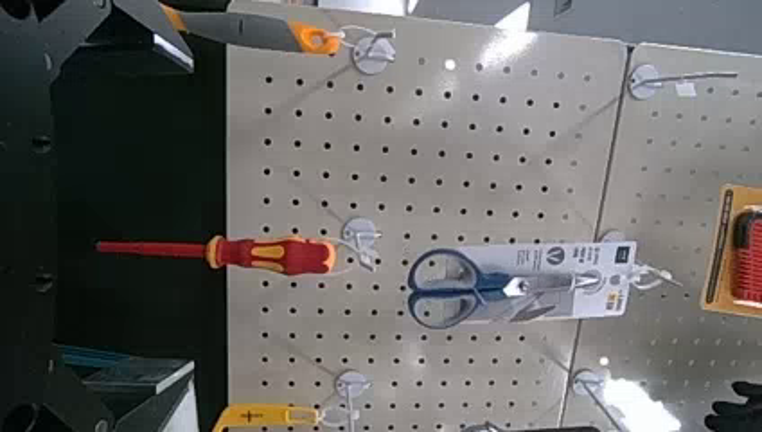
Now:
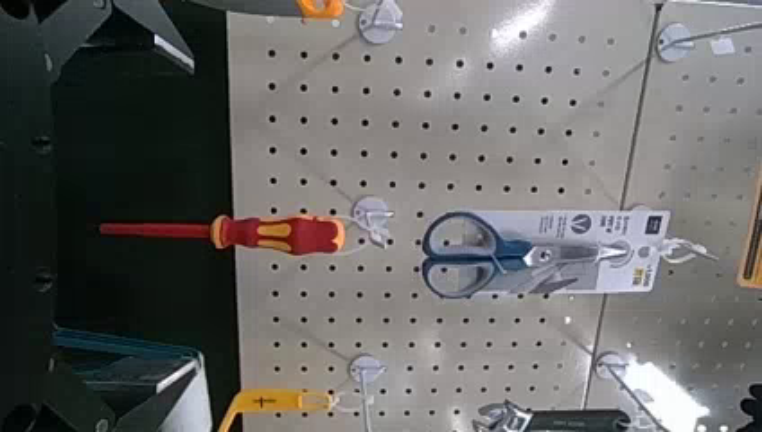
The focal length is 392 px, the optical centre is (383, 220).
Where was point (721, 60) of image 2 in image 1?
[686, 99]
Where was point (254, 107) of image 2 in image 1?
[250, 130]
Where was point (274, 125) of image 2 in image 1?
[269, 147]
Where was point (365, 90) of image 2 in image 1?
[357, 117]
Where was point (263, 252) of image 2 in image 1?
[255, 271]
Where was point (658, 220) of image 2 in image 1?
[626, 250]
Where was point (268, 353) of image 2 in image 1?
[256, 368]
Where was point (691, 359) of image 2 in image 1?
[660, 376]
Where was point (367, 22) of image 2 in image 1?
[361, 53]
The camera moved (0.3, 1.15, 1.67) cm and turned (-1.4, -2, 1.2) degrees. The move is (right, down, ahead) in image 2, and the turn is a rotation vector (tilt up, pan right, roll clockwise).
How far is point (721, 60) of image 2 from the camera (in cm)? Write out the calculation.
Same point in image 1: (686, 99)
Lens distortion: small
Without the rotation = (686, 99) rotated by (1.4, 2, -1.2) degrees = (708, 78)
Parallax in y = 78 - 60 = 18 px
Pixels from centre = 78 - 220 = -142 px
Depth = (focal length * move down - pixels from centre * move ahead) / parallax = (392 * 1.15 - (-142) * 1.67) / 18 = (450.8 - (-237.14)) / 18 = 687.94 / 18 = 38.2 cm
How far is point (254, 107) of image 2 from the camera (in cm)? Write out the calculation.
Same point in image 1: (250, 130)
Lens distortion: small
Without the rotation = (250, 130) rotated by (1.4, 2, -1.2) degrees = (262, 124)
Parallax in y = 124 - 107 = 17 px
Pixels from centre = 124 - 220 = -96 px
Depth = (focal length * move down - pixels from centre * move ahead) / parallax = (392 * 1.15 - (-96) * 1.67) / 17 = (450.8 - (-160.32)) / 17 = 611.12 / 17 = 35.9 cm
